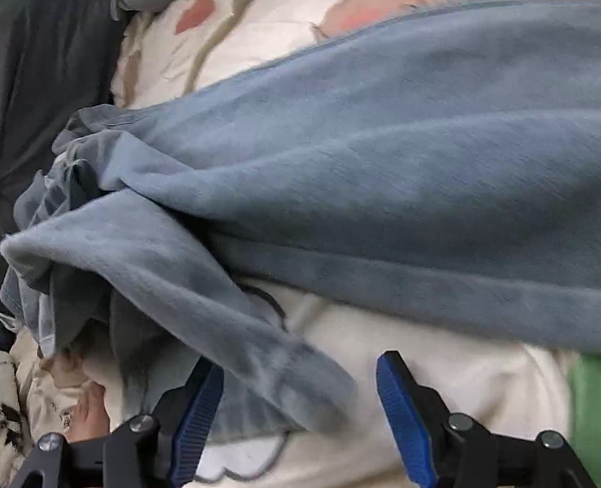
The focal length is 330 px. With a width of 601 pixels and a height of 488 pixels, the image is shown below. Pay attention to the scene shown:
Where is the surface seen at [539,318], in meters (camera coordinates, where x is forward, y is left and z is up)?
(0.081, -0.074, -0.021)

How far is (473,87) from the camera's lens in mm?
115

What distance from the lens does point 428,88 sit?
0.127 meters

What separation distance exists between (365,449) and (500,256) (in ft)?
0.275

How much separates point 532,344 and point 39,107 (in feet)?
2.396

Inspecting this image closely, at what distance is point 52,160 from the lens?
490 mm

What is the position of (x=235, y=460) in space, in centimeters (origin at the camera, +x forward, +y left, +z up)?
(13.3, 3.2, -10.3)

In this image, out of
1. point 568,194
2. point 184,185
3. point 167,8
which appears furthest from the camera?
point 167,8

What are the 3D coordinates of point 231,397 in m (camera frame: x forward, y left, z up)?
(0.143, 0.033, -0.072)

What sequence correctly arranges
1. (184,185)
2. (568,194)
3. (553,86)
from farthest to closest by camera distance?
(184,185)
(553,86)
(568,194)

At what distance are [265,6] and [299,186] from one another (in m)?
0.341

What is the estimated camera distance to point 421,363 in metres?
0.109

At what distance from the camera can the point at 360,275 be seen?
121 mm

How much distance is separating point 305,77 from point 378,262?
0.123 meters

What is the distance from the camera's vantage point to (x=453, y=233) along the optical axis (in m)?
0.090

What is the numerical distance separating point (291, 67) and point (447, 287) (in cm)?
16.2

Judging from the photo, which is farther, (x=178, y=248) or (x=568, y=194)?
(x=178, y=248)

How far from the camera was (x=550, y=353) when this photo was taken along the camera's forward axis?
0.270 feet

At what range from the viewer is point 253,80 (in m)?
0.210

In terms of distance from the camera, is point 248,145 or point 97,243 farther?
point 248,145

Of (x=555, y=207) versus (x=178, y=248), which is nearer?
(x=555, y=207)

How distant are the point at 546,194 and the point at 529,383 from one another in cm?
6.2

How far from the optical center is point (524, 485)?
50 millimetres
